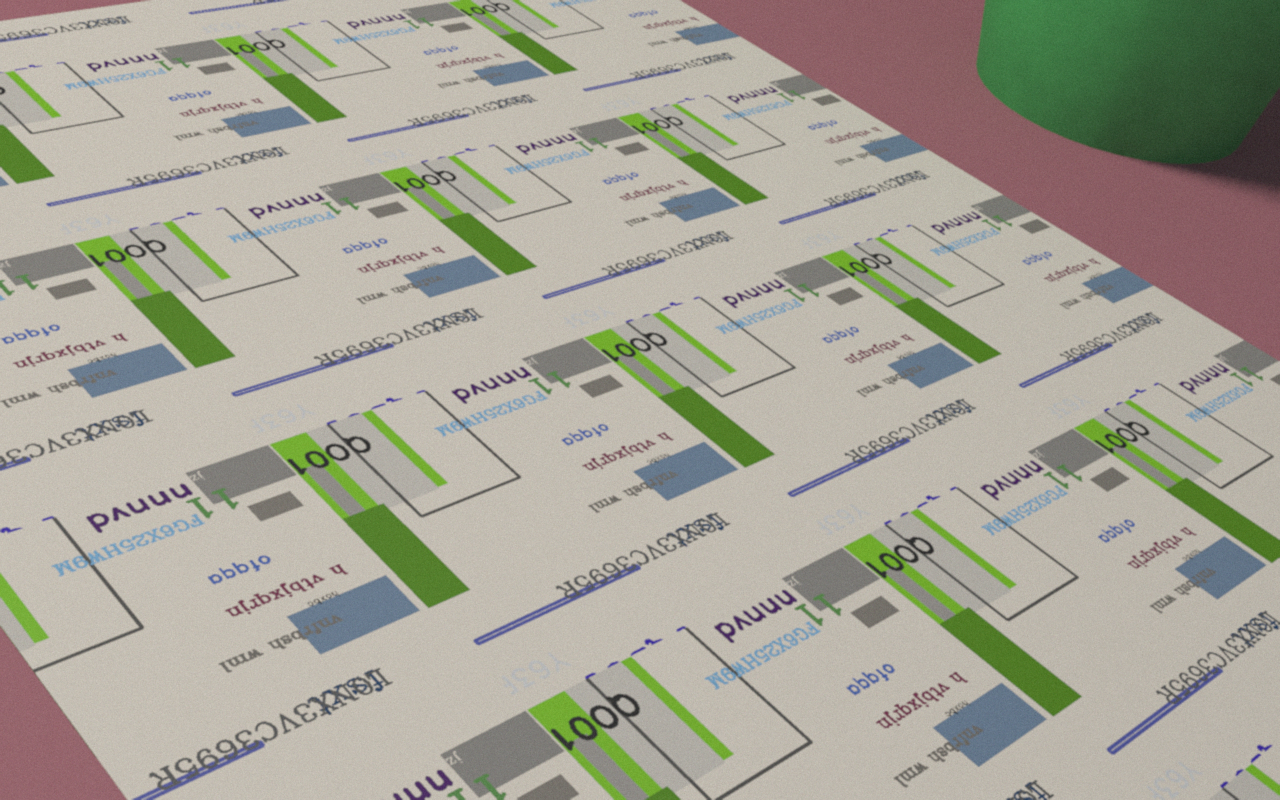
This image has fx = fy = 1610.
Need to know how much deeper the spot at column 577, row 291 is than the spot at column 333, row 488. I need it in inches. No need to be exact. Around 2 inches, I think.
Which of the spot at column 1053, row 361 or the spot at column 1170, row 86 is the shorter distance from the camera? the spot at column 1053, row 361
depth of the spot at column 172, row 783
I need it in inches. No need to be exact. Somewhere near 7 inches.
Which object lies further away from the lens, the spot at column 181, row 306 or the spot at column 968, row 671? Looks like the spot at column 181, row 306.
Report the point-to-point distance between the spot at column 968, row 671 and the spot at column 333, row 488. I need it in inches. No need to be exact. Roughly 3 inches in a straight line.
